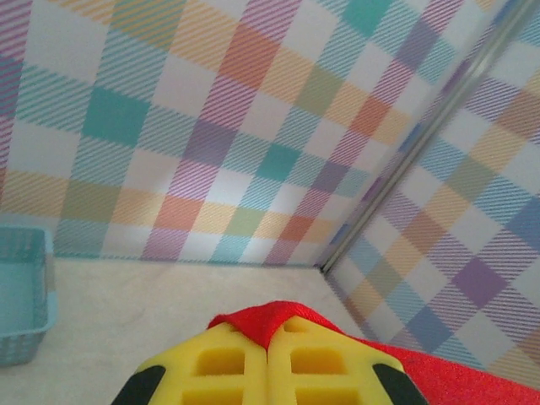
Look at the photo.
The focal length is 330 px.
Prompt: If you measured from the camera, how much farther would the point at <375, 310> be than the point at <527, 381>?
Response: 28.6 cm

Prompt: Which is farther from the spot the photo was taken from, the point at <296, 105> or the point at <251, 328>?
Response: the point at <296, 105>

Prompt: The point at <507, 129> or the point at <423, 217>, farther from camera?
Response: the point at <423, 217>

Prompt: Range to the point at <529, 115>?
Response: 72.2 cm

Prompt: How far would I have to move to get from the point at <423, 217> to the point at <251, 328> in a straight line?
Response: 90.6 cm

